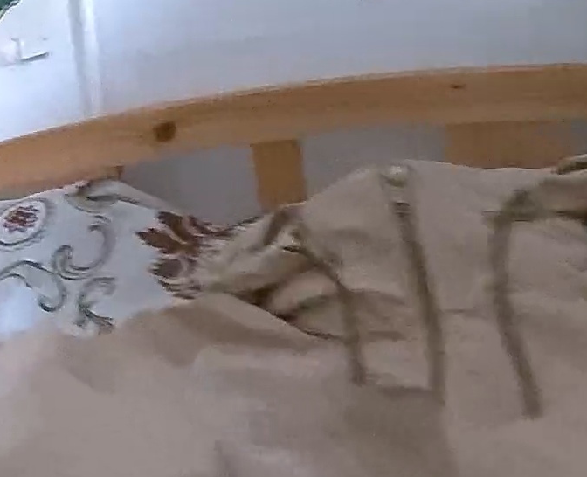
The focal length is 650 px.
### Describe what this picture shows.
Rumpled beige fabric with darker strips lies beside a white patterned cloth, in front of a light wooden rail and a pale wall.

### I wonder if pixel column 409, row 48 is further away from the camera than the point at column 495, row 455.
yes

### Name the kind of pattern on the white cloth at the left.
Floral with scrolls

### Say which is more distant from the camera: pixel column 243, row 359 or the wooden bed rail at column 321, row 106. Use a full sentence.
Of pixel column 243, row 359 and the wooden bed rail at column 321, row 106, the one with the larger depth is the wooden bed rail at column 321, row 106.

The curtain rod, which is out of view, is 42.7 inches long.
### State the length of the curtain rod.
The curtain rod is 42.7 inches long.

